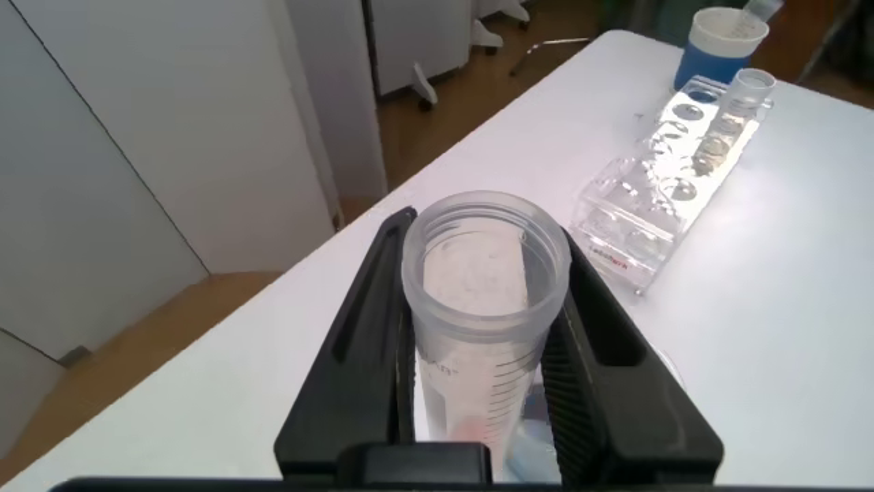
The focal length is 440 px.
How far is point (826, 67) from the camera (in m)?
1.671
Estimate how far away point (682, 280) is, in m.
0.388
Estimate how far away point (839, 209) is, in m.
0.436
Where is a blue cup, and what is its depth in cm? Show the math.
Location: (727, 34)
Edges: (687, 43), (747, 62)
Size in pixels = √((747 − 687)² + (62 − 43)²) = 63 px
Physical size ≈ 6.9 cm
Distance = focal length × physical size ÷ size in pixels = 440 × 6.9 ÷ 63 = 48.2 cm
